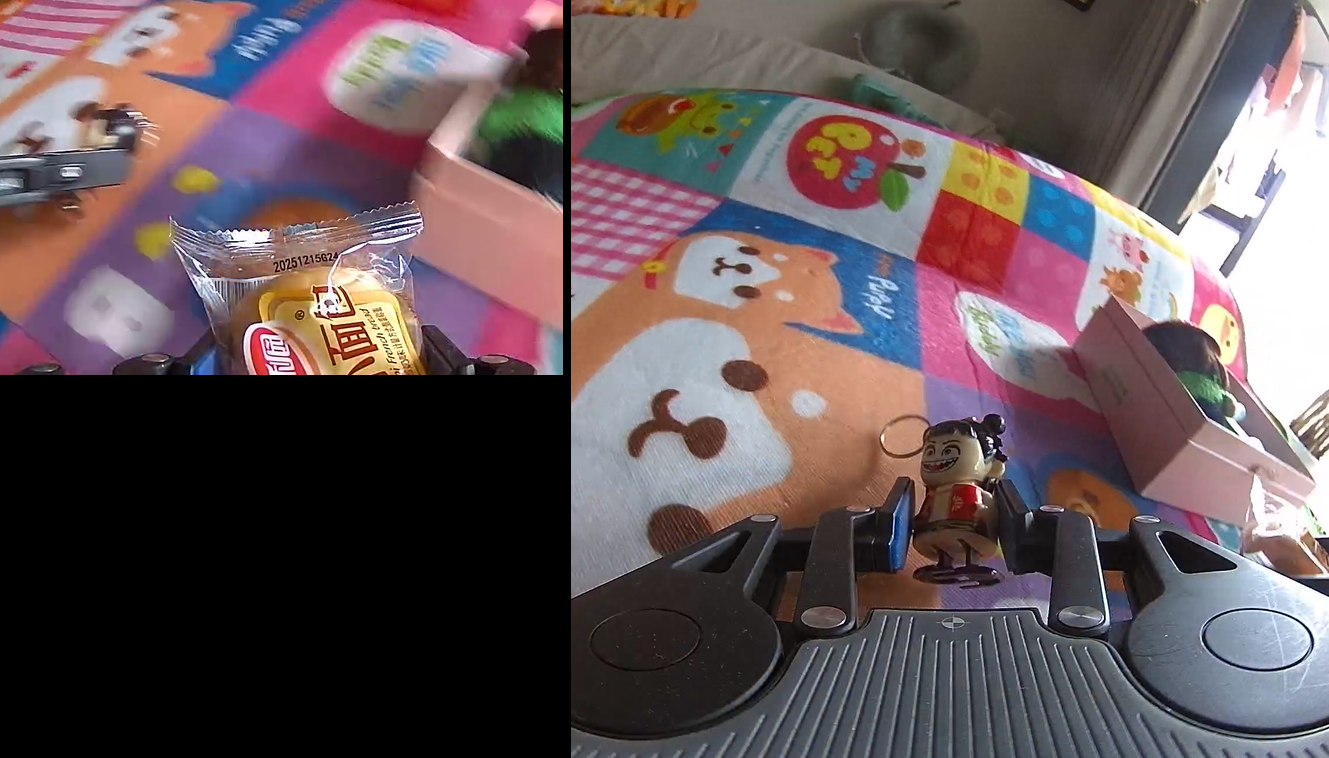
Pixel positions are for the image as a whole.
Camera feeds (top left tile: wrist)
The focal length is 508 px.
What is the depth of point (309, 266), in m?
0.121
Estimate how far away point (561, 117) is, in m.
0.210
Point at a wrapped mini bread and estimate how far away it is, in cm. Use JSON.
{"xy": [332, 368], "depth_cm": 11.2}
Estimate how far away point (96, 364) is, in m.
0.212
